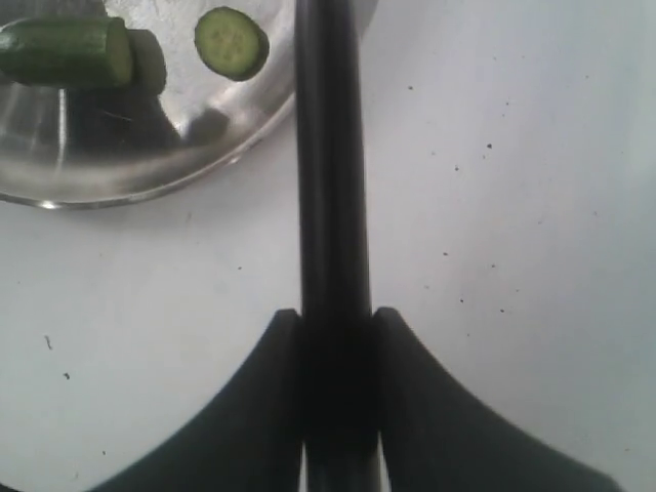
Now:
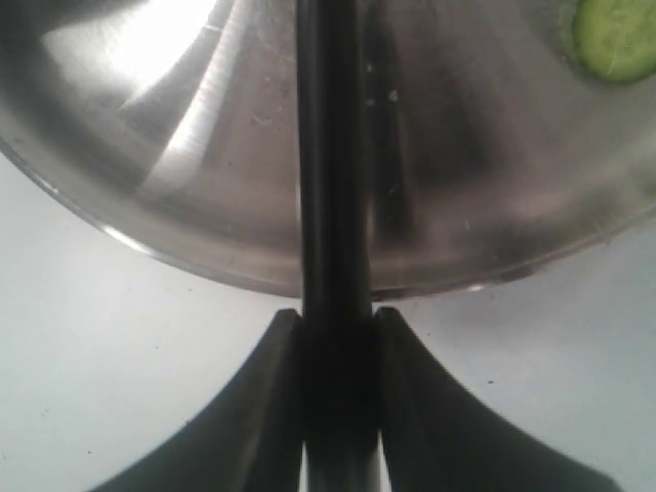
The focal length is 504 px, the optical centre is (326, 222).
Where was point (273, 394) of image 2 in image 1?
on the gripper
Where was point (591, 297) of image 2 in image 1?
[290, 207]
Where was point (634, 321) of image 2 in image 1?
hidden
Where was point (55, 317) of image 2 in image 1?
out of view
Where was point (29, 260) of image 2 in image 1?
out of view
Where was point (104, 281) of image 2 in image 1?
out of view
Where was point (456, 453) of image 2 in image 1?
on the gripper
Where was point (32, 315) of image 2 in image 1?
out of view
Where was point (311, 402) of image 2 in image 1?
on the gripper
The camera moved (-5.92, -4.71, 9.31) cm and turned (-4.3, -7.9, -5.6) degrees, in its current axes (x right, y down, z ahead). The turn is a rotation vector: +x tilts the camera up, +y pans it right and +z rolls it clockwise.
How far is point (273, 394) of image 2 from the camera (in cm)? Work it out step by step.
Match in image 1: it moves with the camera, so can't triangulate
Depth by eye ≈ 8.2 cm
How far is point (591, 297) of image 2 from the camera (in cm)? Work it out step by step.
Match in image 1: (290, 207)
Lens distortion: small
With the camera's turn undone = (290, 207) rotated by (4.3, 7.9, 5.6) degrees = (363, 169)
Shift in x = 363 - 591 = -228 px
Pixels from centre = 363 - 326 = 37 px
Depth = (focal length · move right - pixels from centre · move ahead) / shift = (504 · (-5.92) - 37 · 9.31) / (-228) = (-2983.68 - 344.47) / (-228) = -3328.15 / (-228) = 14.6 cm
